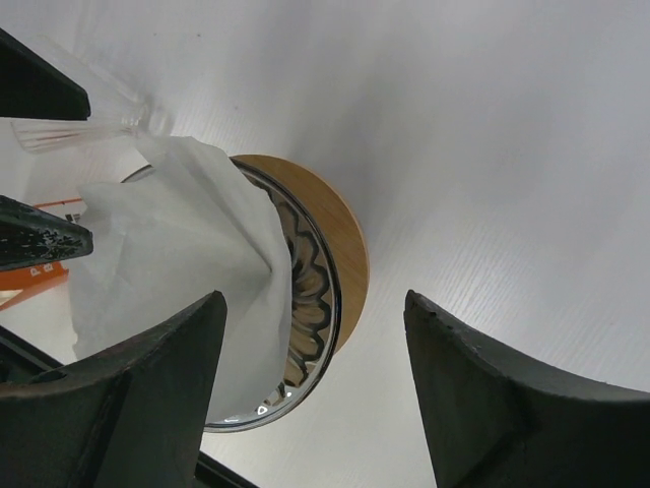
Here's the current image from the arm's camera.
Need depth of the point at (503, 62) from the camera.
29.8 cm
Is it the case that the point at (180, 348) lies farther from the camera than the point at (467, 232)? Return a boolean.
false
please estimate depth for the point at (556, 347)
31.9 cm
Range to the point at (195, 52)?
34.1 cm
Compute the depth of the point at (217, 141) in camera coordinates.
34.8 cm
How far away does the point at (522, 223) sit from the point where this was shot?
31.1 cm
